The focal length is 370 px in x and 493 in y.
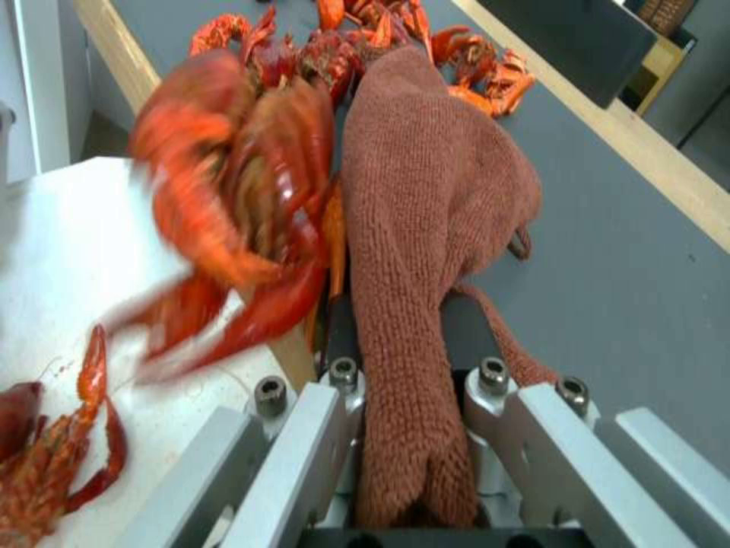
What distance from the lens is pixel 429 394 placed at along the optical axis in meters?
0.086

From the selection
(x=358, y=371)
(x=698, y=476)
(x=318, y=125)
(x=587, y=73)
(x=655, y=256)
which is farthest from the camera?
(x=587, y=73)

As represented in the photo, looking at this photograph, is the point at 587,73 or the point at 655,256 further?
the point at 587,73

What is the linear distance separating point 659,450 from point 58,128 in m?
0.978

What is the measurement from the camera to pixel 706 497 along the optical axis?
59 millimetres

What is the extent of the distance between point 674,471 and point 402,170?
0.279 ft

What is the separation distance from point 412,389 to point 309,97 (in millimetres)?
92

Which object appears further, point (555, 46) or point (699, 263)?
point (555, 46)

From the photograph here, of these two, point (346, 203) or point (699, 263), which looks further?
point (699, 263)

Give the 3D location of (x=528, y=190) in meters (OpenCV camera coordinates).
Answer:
(0.071, -0.029, 0.161)

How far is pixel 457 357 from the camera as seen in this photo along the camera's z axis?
10.0cm

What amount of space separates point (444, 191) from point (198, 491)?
0.092 metres

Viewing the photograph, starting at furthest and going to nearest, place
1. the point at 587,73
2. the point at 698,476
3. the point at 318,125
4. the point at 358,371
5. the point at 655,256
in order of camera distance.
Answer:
1. the point at 587,73
2. the point at 655,256
3. the point at 318,125
4. the point at 358,371
5. the point at 698,476

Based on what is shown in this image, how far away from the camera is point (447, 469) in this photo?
82 millimetres

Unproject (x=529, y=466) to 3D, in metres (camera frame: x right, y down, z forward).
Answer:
(0.033, 0.028, 0.074)

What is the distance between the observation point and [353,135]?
0.129m

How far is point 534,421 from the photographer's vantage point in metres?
0.071

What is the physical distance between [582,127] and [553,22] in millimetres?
232

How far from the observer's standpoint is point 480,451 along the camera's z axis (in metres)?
0.088

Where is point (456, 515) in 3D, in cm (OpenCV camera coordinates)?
(2.0, 4.0, 8.3)

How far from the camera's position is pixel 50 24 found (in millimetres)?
636

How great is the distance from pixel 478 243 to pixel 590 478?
0.077 meters

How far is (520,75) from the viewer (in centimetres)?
28.0
